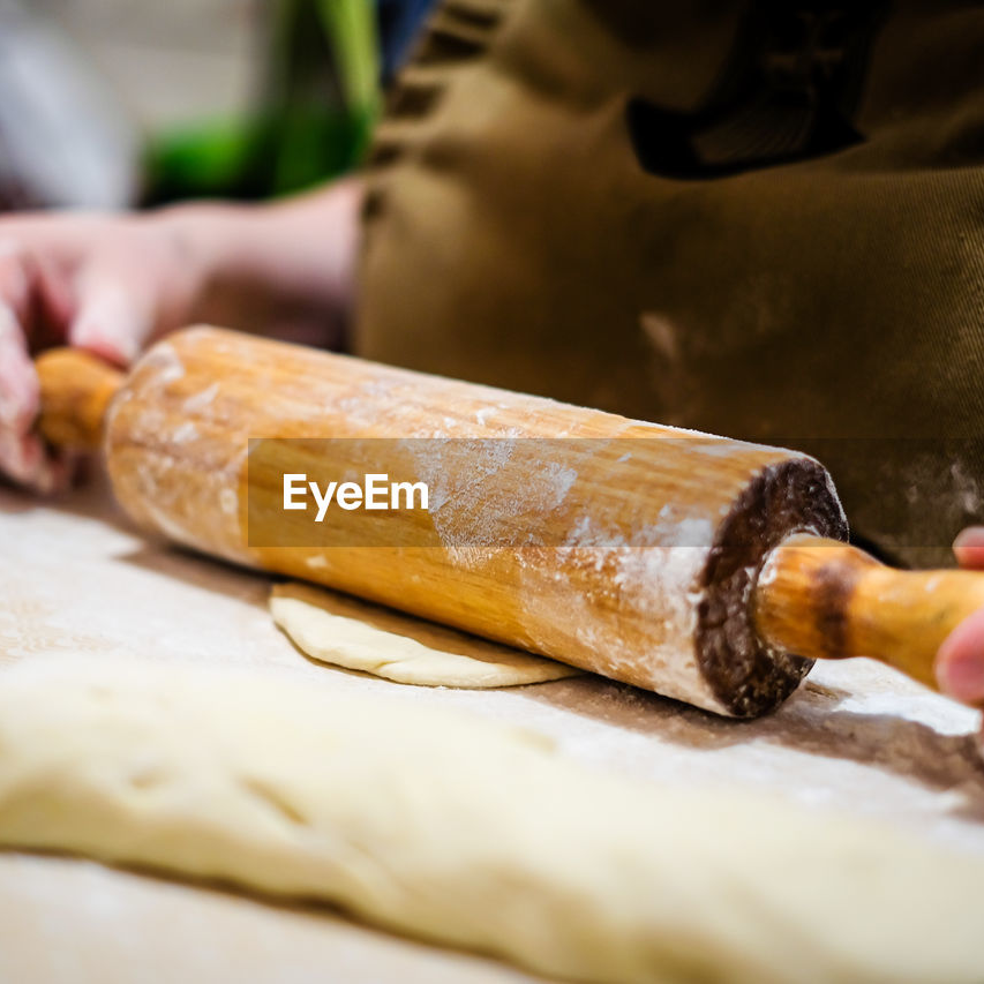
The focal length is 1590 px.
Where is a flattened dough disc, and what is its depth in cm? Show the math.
Position in the image: (400, 645)
Edge pixels: (270, 611), (578, 674)
Apparent size = sqrt((578 - 270)^2 + (674 - 611)^2) = 314 px
True size: about 12.1 cm
Depth = focal length * true size / apparent size = 1590 * 12.1 / 314 = 61.3 cm
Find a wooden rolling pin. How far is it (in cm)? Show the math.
Position in the image: (510, 513)
Edge pixels: (45, 395), (953, 624)
Apparent size = sqrt((953 - 45)^2 + (624 - 395)^2) = 936 px
True size: about 34.3 cm
Depth = focal length * true size / apparent size = 1590 * 34.3 / 936 = 58.3 cm
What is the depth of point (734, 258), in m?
0.676
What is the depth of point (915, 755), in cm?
55.0
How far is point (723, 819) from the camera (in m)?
0.474
